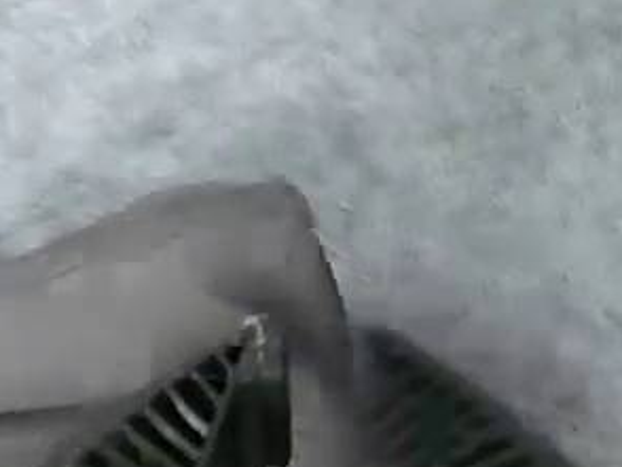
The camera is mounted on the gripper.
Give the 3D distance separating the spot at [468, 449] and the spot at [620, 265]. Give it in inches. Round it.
~6in
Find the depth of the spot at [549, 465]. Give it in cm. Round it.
~10cm
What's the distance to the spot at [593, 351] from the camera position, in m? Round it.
~0.23m
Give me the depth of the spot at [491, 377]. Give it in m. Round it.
~0.23m
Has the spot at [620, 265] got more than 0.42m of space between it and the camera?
nope
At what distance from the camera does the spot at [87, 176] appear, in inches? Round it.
~10in
